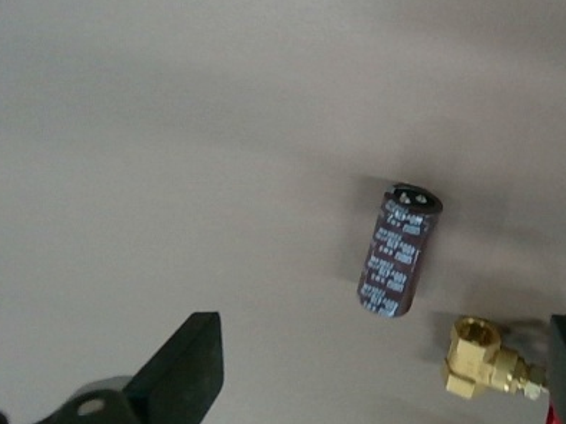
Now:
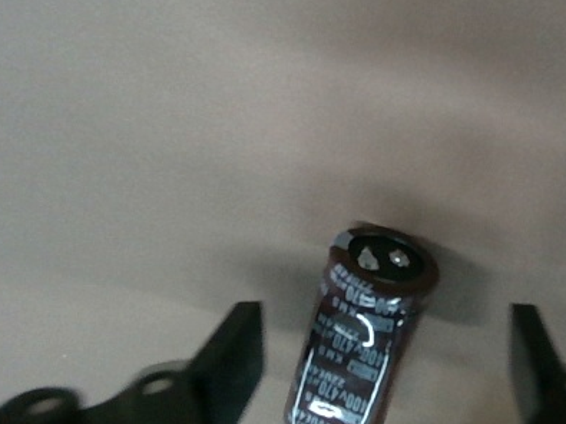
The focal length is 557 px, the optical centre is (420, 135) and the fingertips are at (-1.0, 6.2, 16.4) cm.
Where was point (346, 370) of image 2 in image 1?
[394, 258]
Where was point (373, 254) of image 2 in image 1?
[407, 196]
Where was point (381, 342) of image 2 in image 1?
[414, 241]
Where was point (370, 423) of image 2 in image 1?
[407, 292]
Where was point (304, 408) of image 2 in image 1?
[370, 283]
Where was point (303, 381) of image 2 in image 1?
[369, 267]
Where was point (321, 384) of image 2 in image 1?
[380, 268]
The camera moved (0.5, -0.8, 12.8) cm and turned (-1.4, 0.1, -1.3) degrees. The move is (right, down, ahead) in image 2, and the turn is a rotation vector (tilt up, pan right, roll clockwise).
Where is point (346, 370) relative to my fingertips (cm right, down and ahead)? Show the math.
Match in image 1: (394, 258)
Lens distortion: small
Without the rotation = (394, 258) rotated by (1.4, -0.1, 1.3) degrees = (391, 243)
Shift in y = 243 - 370 = -127 px
Pixels from centre = 243 - 135 = 108 px
Depth = (focal length × move down - pixels from centre × move ahead) / shift = (557 × (-0.8) - 108 × 12.8) / (-127) = (-445.6 - 1382.4) / (-127) = -1828 / (-127) = 14.4 cm
Right of the camera = (x - centre x) × depth / focal length = (346 - 420) × 14.4 / 557 = -1.9 cm
Down from the camera = (y - centre y) × depth / focal length = (370 - 135) × 14.4 / 557 = 6.1 cm
From the fingertips = (right, down, depth) - fingertips = (-1.9, 6.1, 14.4) - (-1.0, 6.2, 16.4) = (-0.9, -0.1, -2.0) cm
Between the fingers? yes
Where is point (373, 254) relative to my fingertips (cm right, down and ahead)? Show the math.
Match in image 1: (407, 196)
Lens distortion: small
Without the rotation = (407, 196) rotated by (1.4, -0.1, 1.3) degrees = (405, 182)
Shift in y = 182 - 254 = -72 px
Pixels from centre = 182 - 135 = 47 px
Depth = (focal length × move down - pixels from centre × move ahead) / shift = (557 × (-0.8) - 47 × 12.8) / (-72) = (-445.6 - 601.6) / (-72) = -1047.2 / (-72) = 14.5 cm
Right of the camera = (x - centre x) × depth / focal length = (373 - 420) × 14.5 / 557 = -1.2 cm
Down from the camera = (y - centre y) × depth / focal length = (254 - 135) × 14.5 / 557 = 3.1 cm
From the fingertips = (right, down, depth) - fingertips = (-1.2, 3.1, 14.5) - (-1.0, 6.2, 16.4) = (-0.2, -3.1, -1.9) cm
Between the fingers? no
